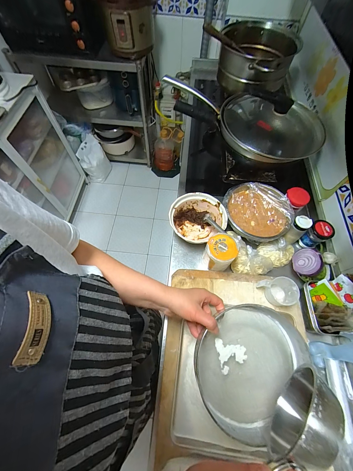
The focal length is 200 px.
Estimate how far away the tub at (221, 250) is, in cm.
57.6
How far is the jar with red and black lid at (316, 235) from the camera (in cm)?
64.4
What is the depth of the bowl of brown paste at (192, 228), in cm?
66.8
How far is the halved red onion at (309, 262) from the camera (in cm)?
57.7
